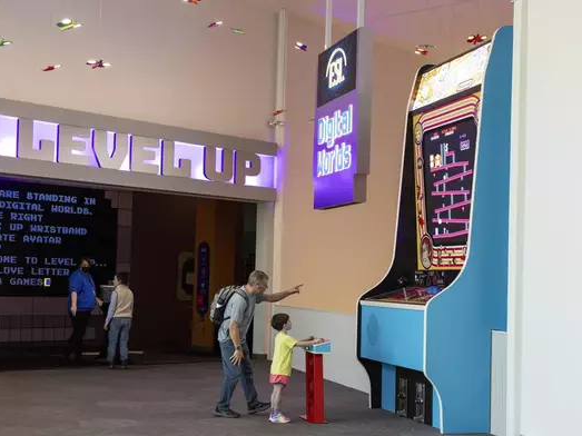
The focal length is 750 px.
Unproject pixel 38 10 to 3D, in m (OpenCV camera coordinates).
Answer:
(-3.29, -2.70, 9.71)

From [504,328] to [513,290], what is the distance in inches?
28.7

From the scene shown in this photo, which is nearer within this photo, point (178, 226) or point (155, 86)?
point (155, 86)

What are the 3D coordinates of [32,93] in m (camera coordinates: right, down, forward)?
(-3.33, -1.60, 9.63)

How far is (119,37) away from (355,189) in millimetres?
5171

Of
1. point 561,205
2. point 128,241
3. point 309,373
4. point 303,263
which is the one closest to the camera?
point 561,205

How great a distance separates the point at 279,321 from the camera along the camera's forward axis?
268 inches

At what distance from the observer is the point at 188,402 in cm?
762

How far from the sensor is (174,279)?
1568cm

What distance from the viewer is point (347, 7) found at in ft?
37.3

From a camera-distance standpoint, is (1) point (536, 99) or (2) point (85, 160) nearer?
(1) point (536, 99)

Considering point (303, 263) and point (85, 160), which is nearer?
point (85, 160)

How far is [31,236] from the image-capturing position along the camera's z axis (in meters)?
11.6

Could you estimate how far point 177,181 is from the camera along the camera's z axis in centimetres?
1057

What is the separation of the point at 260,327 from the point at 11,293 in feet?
14.3

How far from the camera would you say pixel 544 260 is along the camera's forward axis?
5.98m

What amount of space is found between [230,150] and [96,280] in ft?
14.1

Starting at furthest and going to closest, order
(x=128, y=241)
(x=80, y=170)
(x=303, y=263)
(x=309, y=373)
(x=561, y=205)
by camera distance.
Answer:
(x=128, y=241)
(x=303, y=263)
(x=80, y=170)
(x=309, y=373)
(x=561, y=205)

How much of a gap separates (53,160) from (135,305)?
6.33 meters

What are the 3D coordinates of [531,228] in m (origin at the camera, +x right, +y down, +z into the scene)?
(1.93, 0.09, 6.13)

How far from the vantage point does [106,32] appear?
10234 mm

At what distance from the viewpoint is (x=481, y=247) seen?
668 centimetres

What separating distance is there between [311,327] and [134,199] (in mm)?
6597
